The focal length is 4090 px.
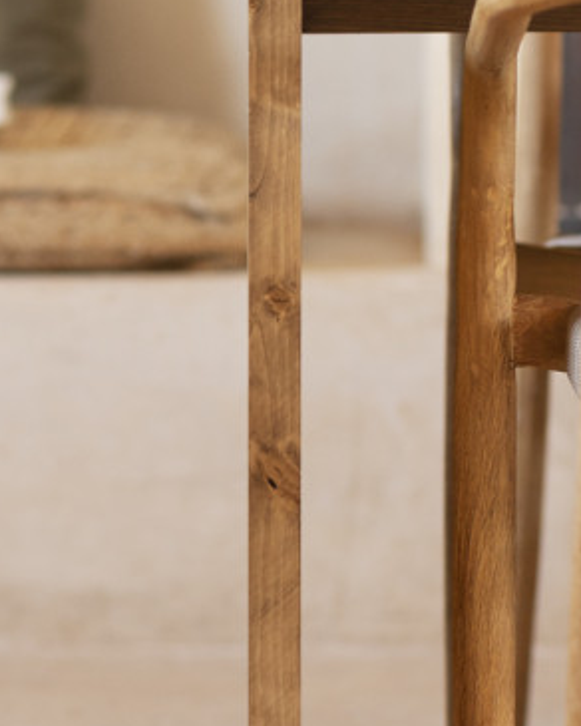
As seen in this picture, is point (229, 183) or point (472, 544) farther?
point (229, 183)

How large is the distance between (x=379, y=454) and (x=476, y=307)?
1.73 metres

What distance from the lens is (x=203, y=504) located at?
12.9ft

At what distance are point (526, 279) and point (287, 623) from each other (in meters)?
0.36

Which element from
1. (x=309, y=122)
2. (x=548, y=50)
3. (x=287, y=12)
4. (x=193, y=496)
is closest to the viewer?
(x=287, y=12)

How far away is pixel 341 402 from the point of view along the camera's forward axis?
3916 millimetres

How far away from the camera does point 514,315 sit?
2.18 meters

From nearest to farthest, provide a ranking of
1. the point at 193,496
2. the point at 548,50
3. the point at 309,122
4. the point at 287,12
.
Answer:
the point at 287,12
the point at 548,50
the point at 193,496
the point at 309,122

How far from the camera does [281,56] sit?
214 cm

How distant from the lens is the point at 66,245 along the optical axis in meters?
3.96

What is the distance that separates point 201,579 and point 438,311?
1.14ft

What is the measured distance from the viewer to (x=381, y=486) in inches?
155

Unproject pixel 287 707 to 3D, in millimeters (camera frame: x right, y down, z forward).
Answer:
(-2, 185, 2199)

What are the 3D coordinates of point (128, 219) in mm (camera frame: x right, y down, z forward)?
(-158, -140, 3991)

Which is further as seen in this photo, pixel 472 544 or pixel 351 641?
pixel 351 641

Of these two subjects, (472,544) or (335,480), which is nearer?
(472,544)

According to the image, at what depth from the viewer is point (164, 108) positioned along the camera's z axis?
512 cm

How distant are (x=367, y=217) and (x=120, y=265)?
1078mm

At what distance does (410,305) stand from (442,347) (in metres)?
0.05

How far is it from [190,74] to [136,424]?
1243 millimetres

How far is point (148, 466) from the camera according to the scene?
3930 millimetres

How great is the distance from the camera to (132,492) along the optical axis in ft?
12.9

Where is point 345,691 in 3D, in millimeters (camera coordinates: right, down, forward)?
(49, 296, 3680)
